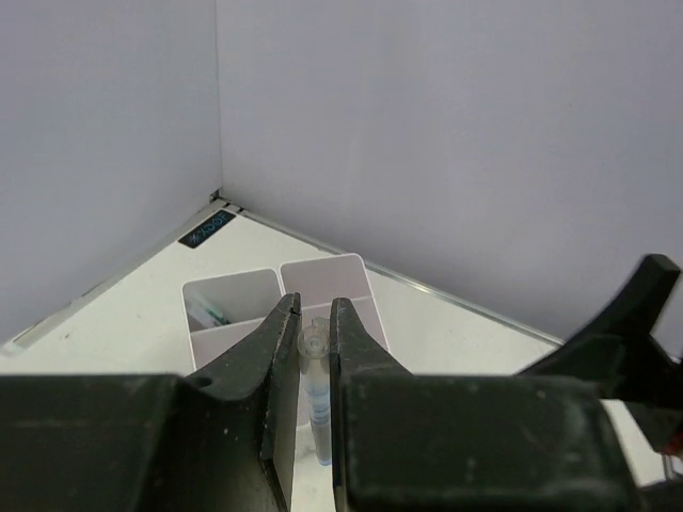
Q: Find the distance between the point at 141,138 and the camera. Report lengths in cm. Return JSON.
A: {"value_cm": 57.1}
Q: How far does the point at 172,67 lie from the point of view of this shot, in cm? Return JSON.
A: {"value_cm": 57.4}
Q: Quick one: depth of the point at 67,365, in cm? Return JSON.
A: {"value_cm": 47.0}
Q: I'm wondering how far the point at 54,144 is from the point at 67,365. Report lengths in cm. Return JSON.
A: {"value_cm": 24.9}
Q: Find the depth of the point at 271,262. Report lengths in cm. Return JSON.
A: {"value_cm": 64.1}
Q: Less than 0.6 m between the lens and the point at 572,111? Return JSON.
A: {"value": true}
